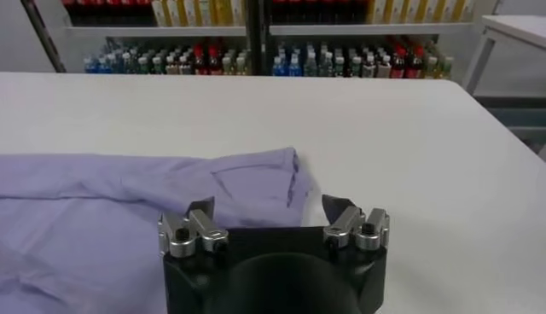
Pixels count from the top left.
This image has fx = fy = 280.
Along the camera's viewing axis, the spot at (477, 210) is 30 centimetres out.
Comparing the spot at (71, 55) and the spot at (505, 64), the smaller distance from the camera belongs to the spot at (71, 55).
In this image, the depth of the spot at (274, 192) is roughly 32 centimetres.
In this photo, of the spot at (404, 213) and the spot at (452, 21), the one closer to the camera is the spot at (404, 213).
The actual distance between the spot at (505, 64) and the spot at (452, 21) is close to 104 centimetres.
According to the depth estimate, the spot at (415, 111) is 47 centimetres from the camera.
